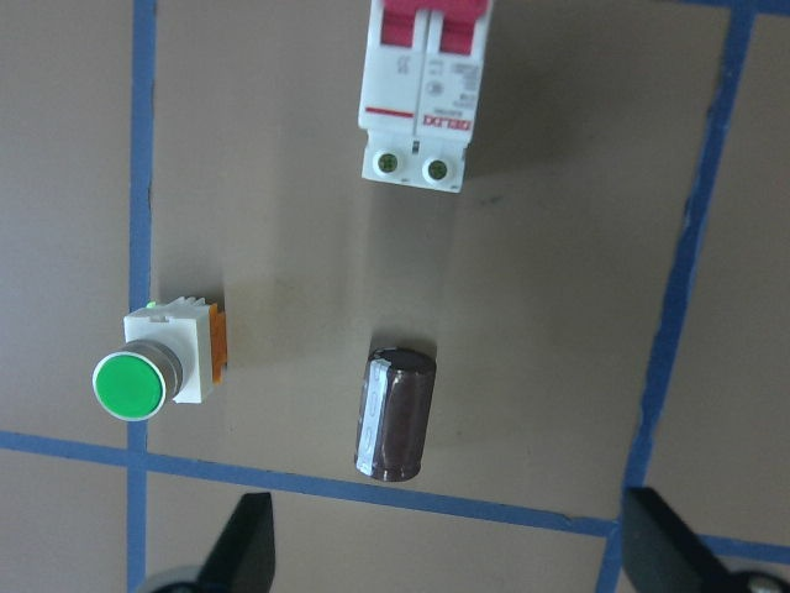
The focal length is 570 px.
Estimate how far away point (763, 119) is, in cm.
23.1
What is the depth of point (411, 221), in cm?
25.1
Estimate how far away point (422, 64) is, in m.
0.186
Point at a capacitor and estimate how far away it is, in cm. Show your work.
Position in the image: (399, 373)
Edge pixels: (383, 479), (404, 349)
Span in pixels = sqrt((404 - 383)^2 + (479 - 349)^2) = 132 px
Physical span: about 5.7 cm
Depth = focal length * physical span / span in pixels = 570 * 5.7 / 132 = 24.6 cm
